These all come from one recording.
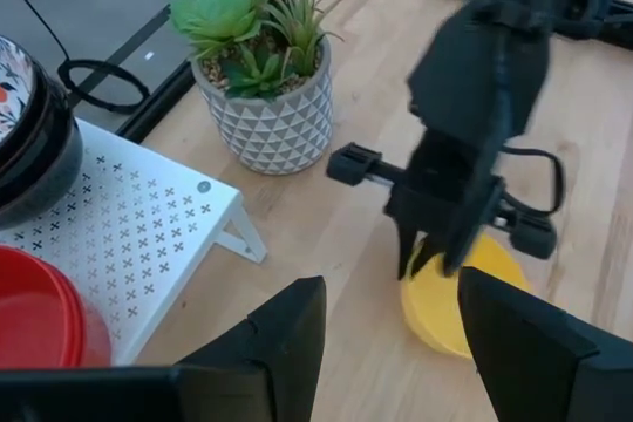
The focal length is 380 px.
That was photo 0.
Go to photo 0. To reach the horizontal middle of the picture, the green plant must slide right.
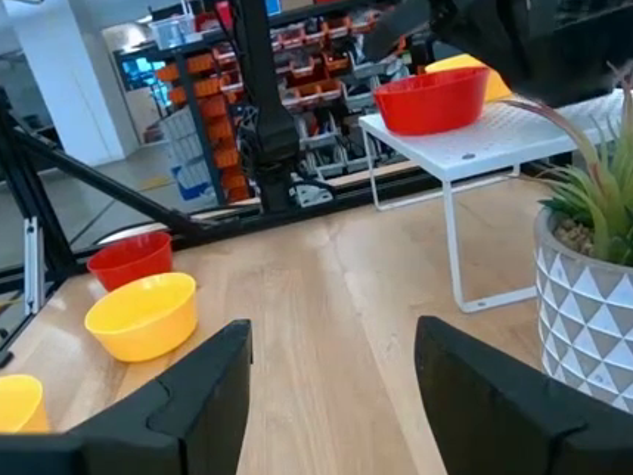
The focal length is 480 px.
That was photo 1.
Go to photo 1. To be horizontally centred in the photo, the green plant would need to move left.
